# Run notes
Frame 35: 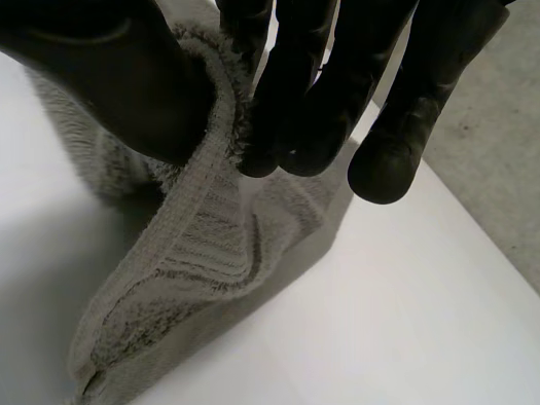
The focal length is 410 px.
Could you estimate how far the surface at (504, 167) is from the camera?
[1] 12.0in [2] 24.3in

[2] 24.3in

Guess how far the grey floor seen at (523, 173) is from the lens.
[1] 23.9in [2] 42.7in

[1] 23.9in

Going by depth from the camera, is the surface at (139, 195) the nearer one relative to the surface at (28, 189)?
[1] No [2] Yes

[1] No

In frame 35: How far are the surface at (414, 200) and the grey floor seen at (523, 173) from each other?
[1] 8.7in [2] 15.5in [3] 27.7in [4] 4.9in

[1] 8.7in

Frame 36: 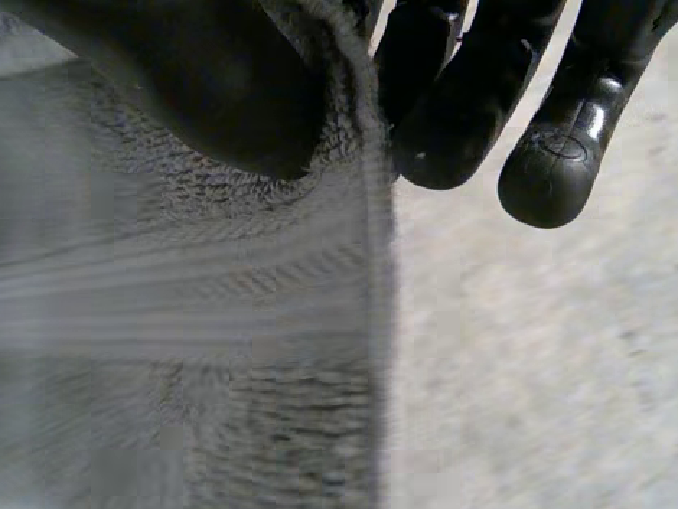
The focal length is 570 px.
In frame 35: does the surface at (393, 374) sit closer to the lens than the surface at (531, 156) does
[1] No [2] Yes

[2] Yes

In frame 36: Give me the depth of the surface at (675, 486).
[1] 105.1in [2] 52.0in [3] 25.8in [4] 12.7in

[3] 25.8in

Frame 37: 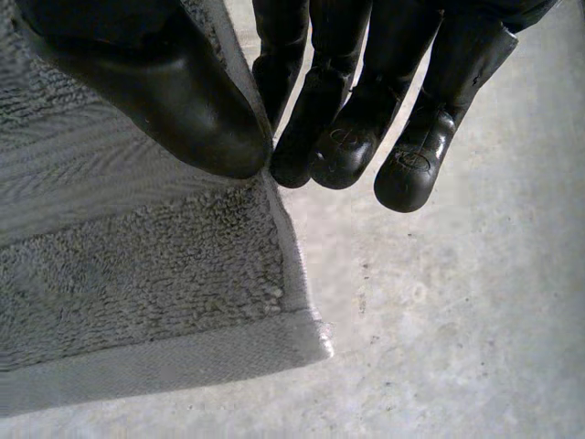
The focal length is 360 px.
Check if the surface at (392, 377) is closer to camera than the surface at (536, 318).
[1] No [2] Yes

[2] Yes

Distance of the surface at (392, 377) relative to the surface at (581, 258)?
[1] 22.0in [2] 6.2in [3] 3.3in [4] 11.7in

[1] 22.0in

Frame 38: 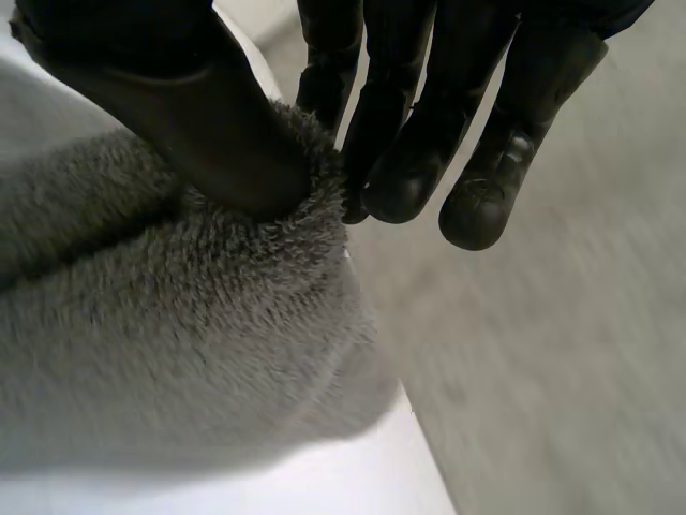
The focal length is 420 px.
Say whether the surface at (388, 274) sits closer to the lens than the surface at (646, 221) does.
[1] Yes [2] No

[2] No

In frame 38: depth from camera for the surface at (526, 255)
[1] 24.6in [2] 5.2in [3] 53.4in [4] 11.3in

[1] 24.6in

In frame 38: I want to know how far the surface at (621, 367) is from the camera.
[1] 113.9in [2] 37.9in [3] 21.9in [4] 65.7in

[3] 21.9in

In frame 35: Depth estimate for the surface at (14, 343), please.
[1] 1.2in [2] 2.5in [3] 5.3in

[3] 5.3in

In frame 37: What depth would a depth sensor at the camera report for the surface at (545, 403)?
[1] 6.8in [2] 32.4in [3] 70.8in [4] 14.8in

[2] 32.4in

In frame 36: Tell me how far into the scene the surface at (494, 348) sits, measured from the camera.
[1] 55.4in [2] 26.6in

[2] 26.6in

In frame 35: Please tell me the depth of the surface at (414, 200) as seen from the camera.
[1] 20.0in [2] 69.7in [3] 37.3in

[1] 20.0in

